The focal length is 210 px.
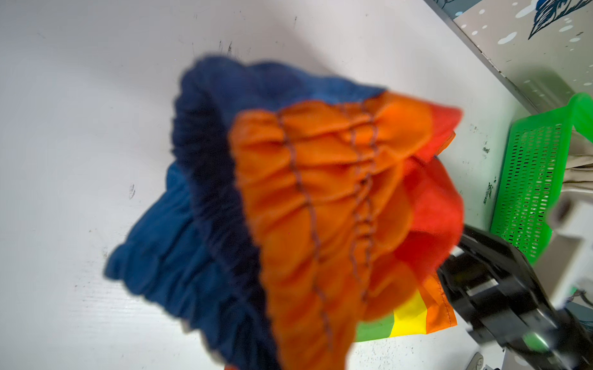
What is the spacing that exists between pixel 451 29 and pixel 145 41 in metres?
0.483

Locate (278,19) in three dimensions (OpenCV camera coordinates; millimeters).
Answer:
(-22, -179, 247)

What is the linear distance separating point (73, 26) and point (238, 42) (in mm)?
137

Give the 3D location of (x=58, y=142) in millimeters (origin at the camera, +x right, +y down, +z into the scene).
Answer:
(-199, -33, 175)

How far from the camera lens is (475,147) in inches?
17.82

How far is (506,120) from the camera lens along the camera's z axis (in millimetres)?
498

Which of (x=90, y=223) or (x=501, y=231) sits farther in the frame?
(x=501, y=231)

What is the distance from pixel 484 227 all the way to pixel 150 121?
650 mm

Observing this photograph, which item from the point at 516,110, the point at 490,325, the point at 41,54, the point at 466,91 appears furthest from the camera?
the point at 516,110

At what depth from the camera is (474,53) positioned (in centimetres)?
42.6

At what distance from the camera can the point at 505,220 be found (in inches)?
18.78

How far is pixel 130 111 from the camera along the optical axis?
0.194 meters

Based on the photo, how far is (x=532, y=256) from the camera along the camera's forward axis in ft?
1.388

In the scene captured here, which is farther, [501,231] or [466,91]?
[501,231]

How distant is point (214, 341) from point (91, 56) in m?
0.235

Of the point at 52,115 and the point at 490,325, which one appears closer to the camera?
the point at 52,115

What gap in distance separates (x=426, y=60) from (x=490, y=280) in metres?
0.323

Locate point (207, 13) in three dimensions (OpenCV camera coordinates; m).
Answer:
(-0.090, -0.163, 0.215)

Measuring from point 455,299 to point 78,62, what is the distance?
400 mm

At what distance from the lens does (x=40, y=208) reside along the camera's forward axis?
6.85 inches

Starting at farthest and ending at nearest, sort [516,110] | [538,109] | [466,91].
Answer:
[538,109], [516,110], [466,91]

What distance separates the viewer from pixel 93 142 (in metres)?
0.185

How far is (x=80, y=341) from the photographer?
0.637 feet
